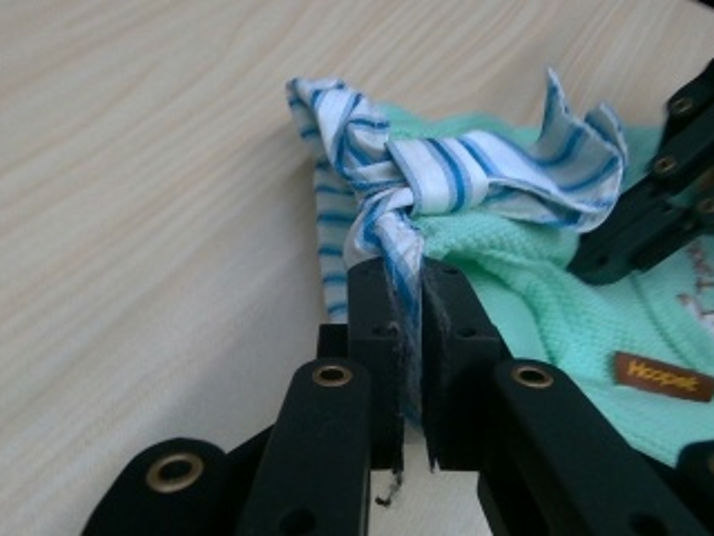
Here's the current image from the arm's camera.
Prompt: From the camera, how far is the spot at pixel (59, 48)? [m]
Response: About 0.22 meters.

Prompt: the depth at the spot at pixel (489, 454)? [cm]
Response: About 8 centimeters.

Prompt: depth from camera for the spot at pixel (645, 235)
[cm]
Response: About 17 centimeters.

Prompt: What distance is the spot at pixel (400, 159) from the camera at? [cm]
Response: About 14 centimeters.

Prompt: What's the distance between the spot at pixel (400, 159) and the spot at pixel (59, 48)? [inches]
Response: About 7 inches.

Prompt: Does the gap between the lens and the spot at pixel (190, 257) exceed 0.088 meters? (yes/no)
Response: Yes.

